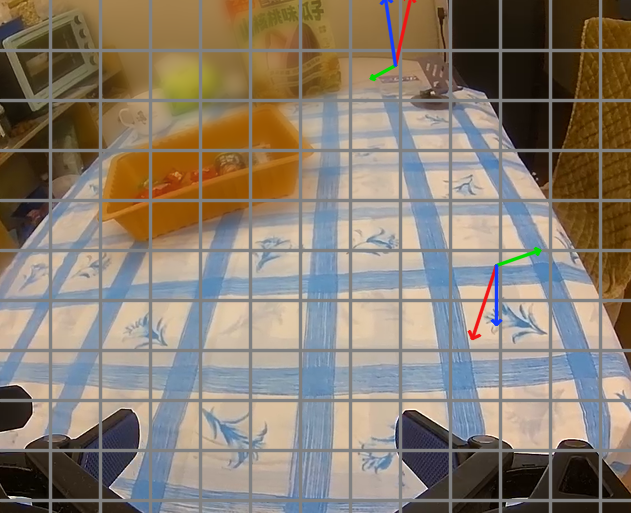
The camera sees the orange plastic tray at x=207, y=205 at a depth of 51.3 centimetres.
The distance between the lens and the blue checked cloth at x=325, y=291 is 40.8 centimetres.
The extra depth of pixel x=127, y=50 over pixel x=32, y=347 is 103.9 centimetres.
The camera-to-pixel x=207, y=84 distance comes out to 90.7 centimetres.
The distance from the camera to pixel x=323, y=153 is 63.1 centimetres.
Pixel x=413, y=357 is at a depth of 33.7 centimetres.
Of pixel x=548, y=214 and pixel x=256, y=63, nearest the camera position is pixel x=548, y=214.
